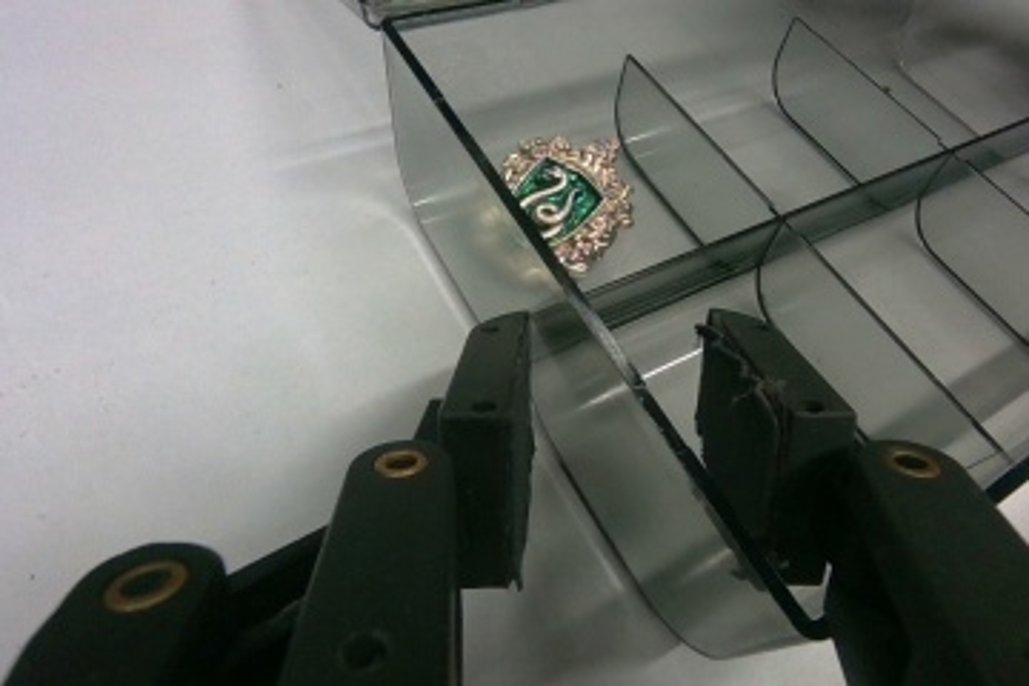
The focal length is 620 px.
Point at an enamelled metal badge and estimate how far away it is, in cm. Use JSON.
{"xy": [561, 178], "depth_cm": 14.1}
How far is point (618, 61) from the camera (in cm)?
15.5
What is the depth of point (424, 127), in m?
0.113
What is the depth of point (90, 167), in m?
0.143
